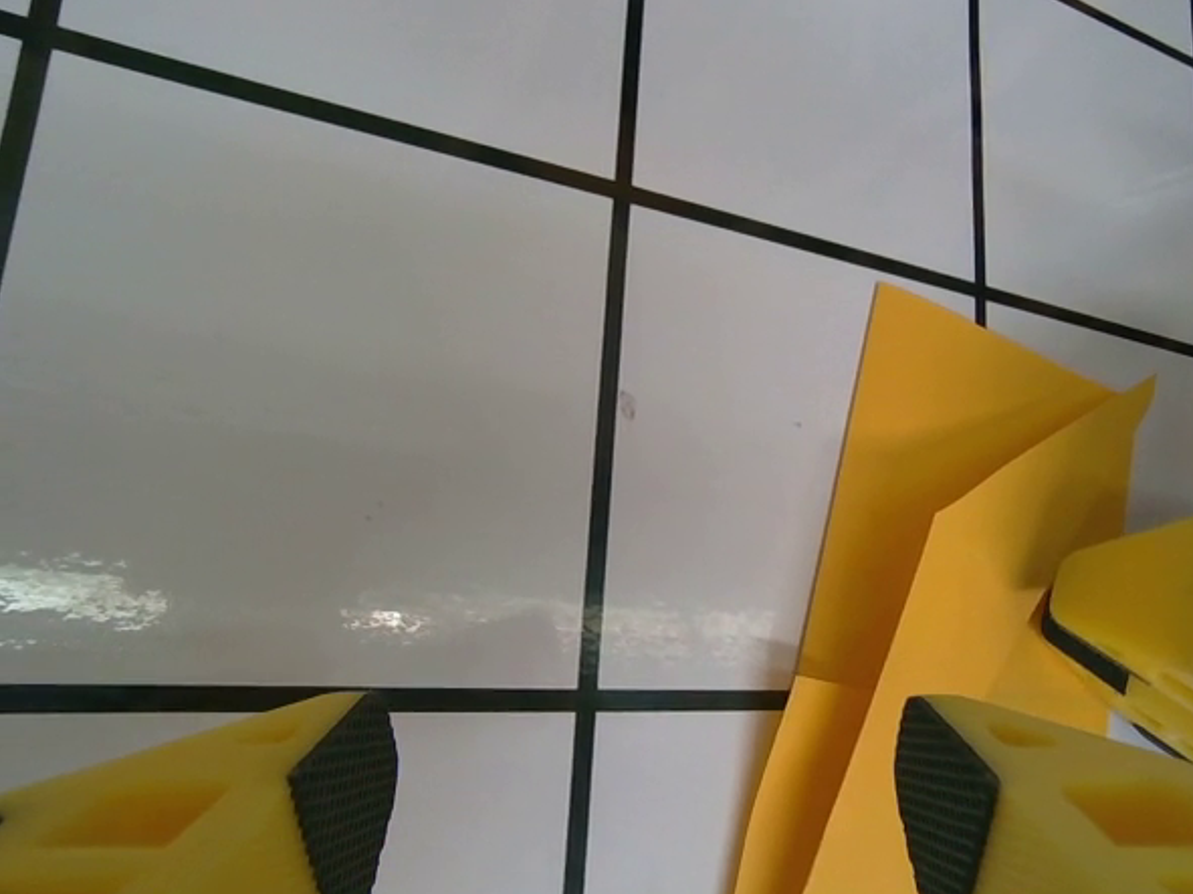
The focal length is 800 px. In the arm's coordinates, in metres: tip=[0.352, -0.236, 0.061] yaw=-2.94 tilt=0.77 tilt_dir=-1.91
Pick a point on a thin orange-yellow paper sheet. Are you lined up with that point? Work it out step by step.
Thin orange-yellow paper sheet: pixel (986, 465)
Spot straight below the gripper: (511, 682)
Error right in the image ≈ 0.117 m
Error up in the image ≈ 0.045 m
Image right, in the arm's axes = (cos(yaw), sin(yaw)) = (cos(-2.94), sin(-2.94)) = (-0.980, -0.200)
Image up, in the arm's axes = (-sin(yaw), cos(yaw)) = (0.200, -0.980)
Move = error right × image right + error up × image up = 0.117 × (-0.980, -0.200) + 0.045 × (0.200, -0.980) = (-0.106, -0.068) m
Target = tip + move = (0.352, -0.236) + (-0.106, -0.068) = (0.246, -0.304) m
Length of the move = √((-0.106)² + (-0.068)²) = 0.126 m
Lined up (within 0.02 m)? 0.126 ≥ 0.02, so no
